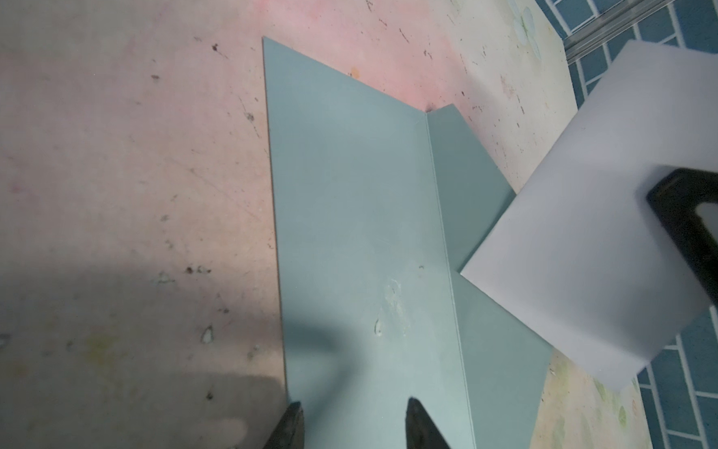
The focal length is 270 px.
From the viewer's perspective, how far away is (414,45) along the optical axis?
0.683ft

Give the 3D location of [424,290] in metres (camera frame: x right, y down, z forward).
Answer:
(0.036, 0.035, 0.151)

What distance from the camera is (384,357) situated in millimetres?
123

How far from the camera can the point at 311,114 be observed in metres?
0.134

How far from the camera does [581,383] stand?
0.269 meters

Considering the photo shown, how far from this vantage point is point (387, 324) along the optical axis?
12.9 centimetres

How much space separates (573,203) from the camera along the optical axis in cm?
14.3

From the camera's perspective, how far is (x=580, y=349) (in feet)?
0.451

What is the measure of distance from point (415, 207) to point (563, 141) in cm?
8.0

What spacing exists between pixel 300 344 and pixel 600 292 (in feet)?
0.479

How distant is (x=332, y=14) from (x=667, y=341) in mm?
222

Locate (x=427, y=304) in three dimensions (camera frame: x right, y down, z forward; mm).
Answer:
(38, 43, 150)

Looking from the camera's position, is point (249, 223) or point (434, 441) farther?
point (249, 223)

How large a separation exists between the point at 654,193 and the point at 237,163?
17.7 cm

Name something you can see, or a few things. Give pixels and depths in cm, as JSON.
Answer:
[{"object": "envelope", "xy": [353, 240], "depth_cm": 13.0}, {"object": "letter", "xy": [598, 240], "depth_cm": 13.7}]

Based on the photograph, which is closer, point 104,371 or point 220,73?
point 104,371

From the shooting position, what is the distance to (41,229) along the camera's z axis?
0.069m
